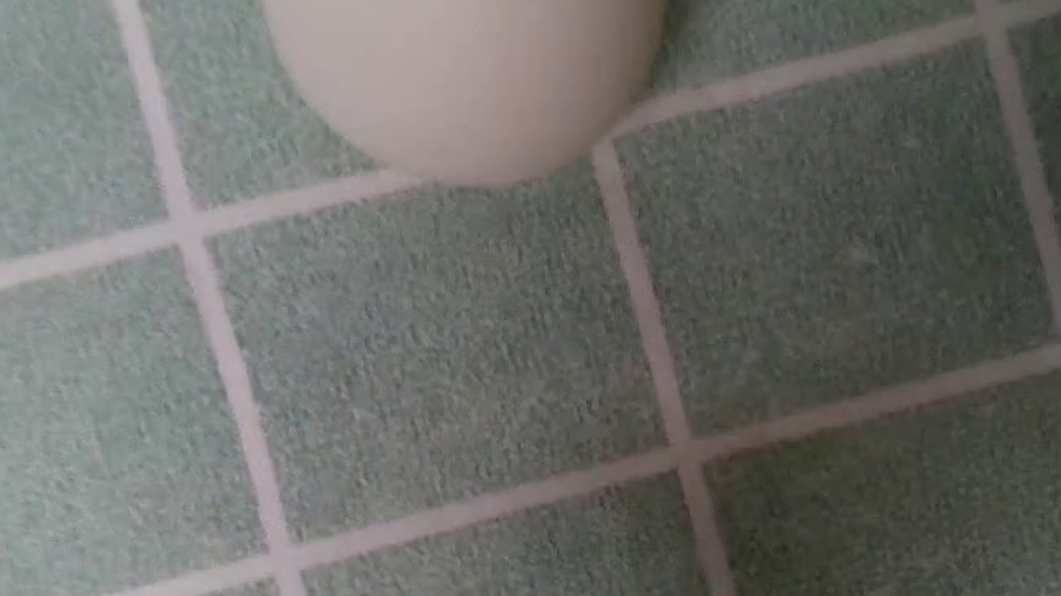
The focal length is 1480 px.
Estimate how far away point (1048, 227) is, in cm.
17.8
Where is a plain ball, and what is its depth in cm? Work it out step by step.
Pixel: (463, 7)
Endpoints: (268, 23), (664, 23)
Apparent size = 664 - 268 = 396 px
True size ≈ 4.0 cm
Depth = focal length · true size / apparent size = 1480 · 4.0 / 396 = 14.9 cm
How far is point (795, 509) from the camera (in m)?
0.177
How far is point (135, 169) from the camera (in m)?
0.172
